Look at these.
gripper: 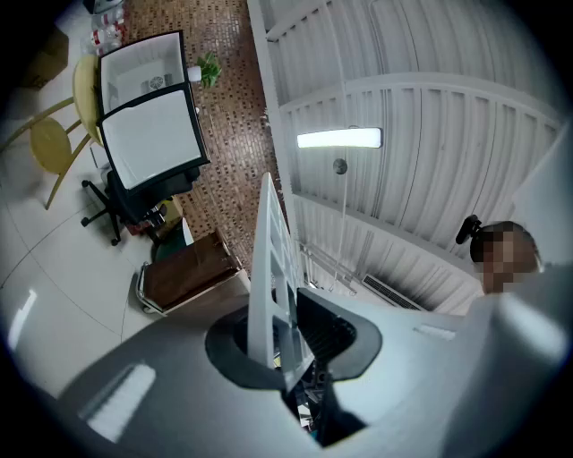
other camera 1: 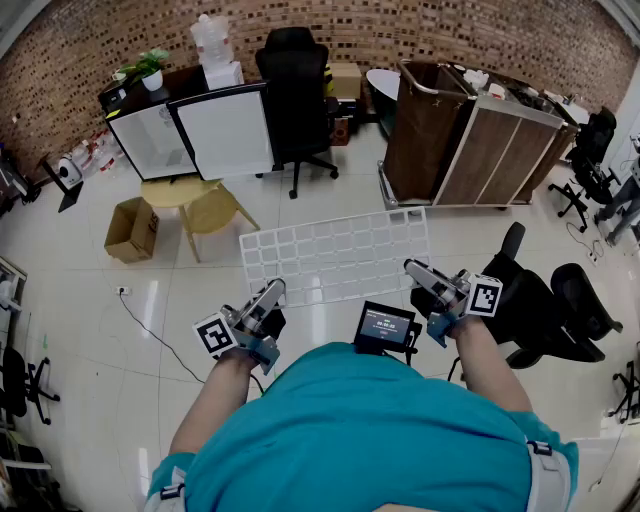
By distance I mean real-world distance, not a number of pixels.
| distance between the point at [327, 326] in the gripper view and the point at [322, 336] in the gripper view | 1.2 centimetres |
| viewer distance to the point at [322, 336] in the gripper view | 6.9 centimetres |
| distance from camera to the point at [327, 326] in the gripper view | 6.5 centimetres |
